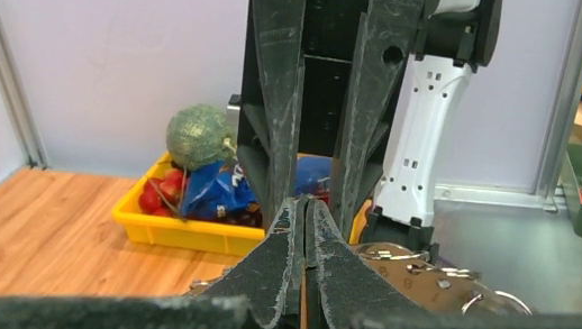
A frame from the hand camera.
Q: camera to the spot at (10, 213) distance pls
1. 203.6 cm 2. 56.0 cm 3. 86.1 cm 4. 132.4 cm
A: 3
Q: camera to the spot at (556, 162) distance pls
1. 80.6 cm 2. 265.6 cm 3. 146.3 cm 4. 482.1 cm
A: 1
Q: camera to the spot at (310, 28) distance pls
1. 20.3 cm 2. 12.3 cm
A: 1
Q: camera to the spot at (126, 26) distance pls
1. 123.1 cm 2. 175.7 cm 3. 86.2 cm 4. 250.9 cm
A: 3
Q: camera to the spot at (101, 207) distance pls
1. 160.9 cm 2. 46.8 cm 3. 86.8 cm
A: 3
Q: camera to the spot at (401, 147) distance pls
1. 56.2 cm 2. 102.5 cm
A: 1
